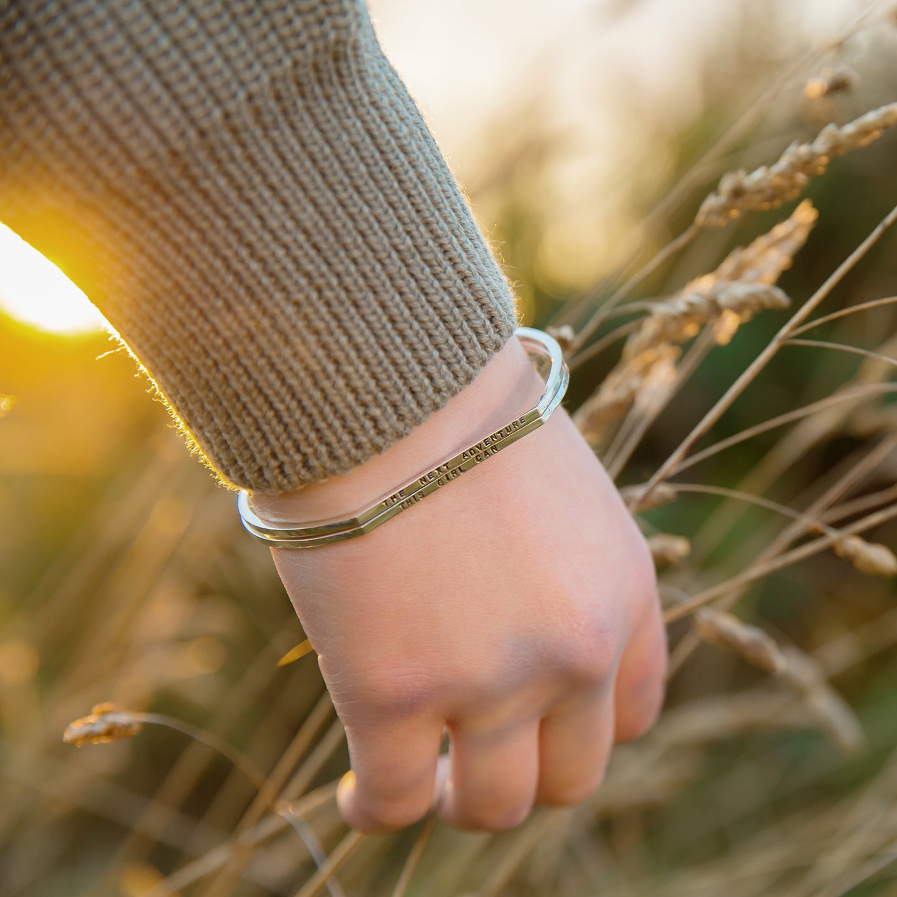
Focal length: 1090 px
Question: how far away is the silver bangle @ (425,478) from the camera in this shot
Give it in millimetres. Format: JSON
Answer: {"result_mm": 190}

Question: how long is the thing, the silver bangle @ (425,478)
Give it in millimetres. Format: JSON
Answer: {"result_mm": 60}

